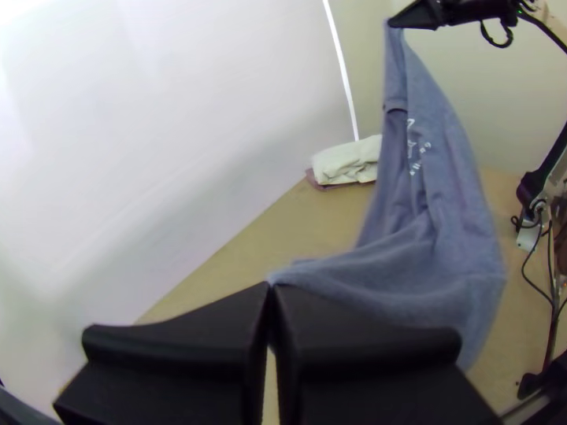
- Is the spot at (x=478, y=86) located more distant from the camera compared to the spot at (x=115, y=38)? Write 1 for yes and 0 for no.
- 1
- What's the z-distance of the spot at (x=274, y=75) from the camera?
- about 0.811 metres
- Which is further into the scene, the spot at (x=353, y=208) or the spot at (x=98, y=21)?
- the spot at (x=353, y=208)
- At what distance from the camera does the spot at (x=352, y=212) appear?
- about 0.664 metres
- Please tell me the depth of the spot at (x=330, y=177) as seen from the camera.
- about 0.728 metres
